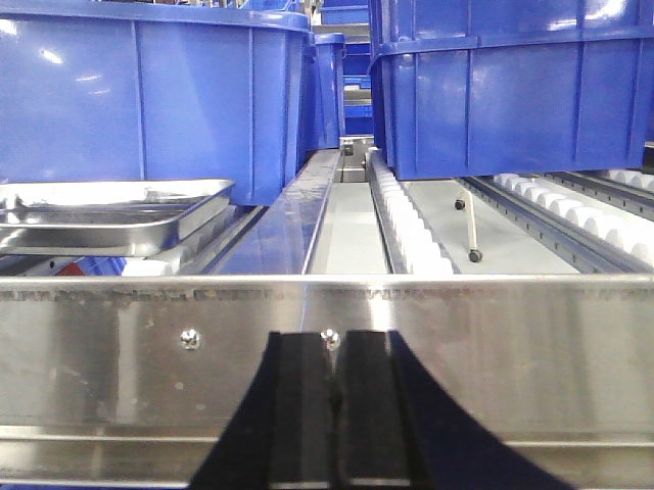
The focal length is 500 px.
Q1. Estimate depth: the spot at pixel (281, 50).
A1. 459 millimeters

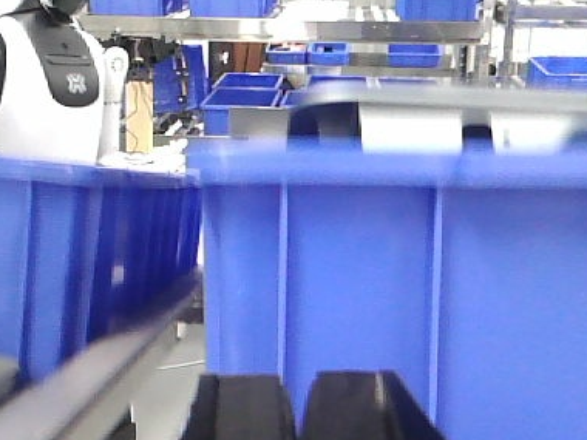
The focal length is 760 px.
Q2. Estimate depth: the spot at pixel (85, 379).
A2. 530 millimeters

